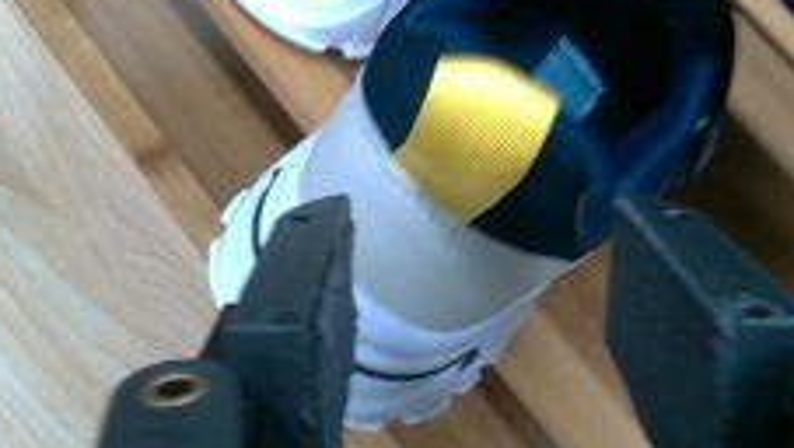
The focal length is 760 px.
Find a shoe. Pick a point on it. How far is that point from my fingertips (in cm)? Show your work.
Where the fingertips would meet: at (478, 243), depth ≈ 11.2 cm
Shoe: at (529, 106), depth ≈ 16.9 cm
Forward = object depth - fingertip depth = 16.9 - 11.2 = 5.7 cm
Right of the fingertips ≈ 1.6 cm
Down from the fingertips ≈ -2.7 cm
Total distance = √(forward² + right² + down²) = √(5.7² + 1.6² + (-2.7)²) = 6.5 cm
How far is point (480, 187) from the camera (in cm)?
17.7
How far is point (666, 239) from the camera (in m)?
0.09
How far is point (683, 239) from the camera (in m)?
0.09
